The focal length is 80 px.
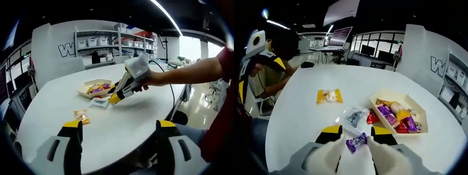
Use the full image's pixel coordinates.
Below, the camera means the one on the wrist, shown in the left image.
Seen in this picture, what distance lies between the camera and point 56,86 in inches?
21.71

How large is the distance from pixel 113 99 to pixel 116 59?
1343mm

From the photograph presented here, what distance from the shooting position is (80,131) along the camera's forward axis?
0.081 metres

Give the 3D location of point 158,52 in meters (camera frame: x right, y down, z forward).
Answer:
(2.653, -2.371, 4.329)

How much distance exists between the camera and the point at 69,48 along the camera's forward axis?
1986 millimetres

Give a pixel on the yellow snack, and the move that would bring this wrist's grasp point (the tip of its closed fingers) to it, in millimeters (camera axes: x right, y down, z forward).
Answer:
(81, 115), offset (-124, 47, 103)

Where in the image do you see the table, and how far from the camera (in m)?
(121, 124), 0.217 m

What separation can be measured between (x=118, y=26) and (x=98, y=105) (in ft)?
10.199

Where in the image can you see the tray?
(85, 93)

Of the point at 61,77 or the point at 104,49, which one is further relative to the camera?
the point at 104,49

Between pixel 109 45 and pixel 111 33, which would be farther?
pixel 111 33

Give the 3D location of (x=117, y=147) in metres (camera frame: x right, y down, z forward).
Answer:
(-0.004, 0.146, 0.147)

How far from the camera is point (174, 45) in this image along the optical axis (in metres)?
3.717

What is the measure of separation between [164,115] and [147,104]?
3.68 inches

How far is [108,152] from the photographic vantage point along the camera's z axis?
13.3cm

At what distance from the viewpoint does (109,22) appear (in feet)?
7.919

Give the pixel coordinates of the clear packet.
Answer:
[98, 103]

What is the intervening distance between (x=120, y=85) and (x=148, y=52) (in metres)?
4.507

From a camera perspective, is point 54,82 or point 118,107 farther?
point 54,82

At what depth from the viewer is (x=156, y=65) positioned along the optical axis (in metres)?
1.214

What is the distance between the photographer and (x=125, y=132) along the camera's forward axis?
18.8cm
